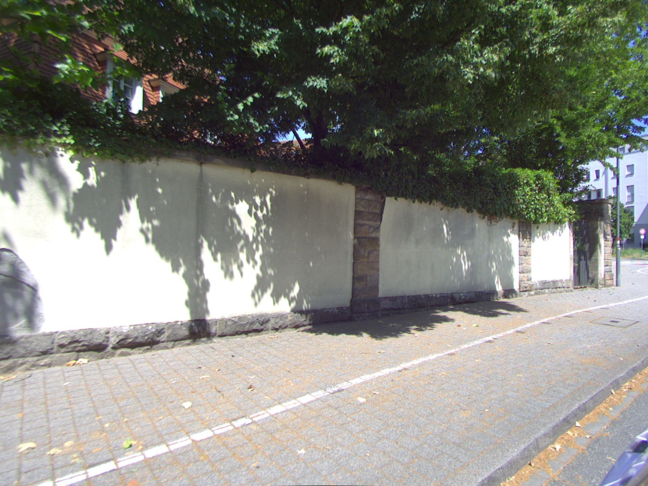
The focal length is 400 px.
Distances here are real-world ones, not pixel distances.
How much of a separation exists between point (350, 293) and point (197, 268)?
8.79 feet

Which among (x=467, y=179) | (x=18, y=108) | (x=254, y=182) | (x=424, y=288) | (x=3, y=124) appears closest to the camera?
(x=3, y=124)

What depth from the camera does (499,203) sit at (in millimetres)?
9079

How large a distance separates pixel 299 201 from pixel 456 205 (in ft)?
12.5

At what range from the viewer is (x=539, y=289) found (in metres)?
10.5

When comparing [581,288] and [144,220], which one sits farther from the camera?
[581,288]

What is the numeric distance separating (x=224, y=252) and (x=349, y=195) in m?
2.41

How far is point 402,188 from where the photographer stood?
7365 millimetres

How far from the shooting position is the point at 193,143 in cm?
566

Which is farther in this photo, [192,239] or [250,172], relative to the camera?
[250,172]

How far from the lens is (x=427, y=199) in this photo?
797cm

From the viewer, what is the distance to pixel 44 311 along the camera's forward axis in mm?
4329

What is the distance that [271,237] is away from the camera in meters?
5.99

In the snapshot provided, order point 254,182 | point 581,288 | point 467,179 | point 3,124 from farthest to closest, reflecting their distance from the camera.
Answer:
point 581,288 → point 467,179 → point 254,182 → point 3,124

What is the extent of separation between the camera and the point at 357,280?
6.89 meters

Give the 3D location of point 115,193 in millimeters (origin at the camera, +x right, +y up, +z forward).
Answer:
(-2454, 560, 4750)

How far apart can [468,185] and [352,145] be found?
186 inches

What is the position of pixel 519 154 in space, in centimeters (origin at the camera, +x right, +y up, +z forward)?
(631, 276, 1292)

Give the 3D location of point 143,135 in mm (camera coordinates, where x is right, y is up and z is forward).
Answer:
(-2490, 1427, 5559)

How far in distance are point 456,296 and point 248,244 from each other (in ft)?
15.6

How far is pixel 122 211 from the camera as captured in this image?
478 centimetres

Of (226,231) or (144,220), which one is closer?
(144,220)

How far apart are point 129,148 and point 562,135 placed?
36.9ft
